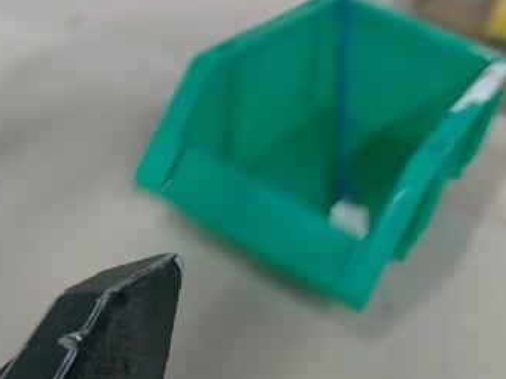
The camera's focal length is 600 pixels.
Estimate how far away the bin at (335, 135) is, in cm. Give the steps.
Actual span ≈ 13.0 cm
Opposite edges: (192, 62), (442, 190)
Apparent span = √((442 - 192)² + (190 - 62)²) = 281 px
Depth = focal length × actual span / apparent span = 600 × 13.0 / 281 = 27.8 cm
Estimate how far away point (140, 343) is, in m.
0.082
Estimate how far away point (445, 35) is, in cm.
35.2
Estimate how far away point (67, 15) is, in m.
0.426
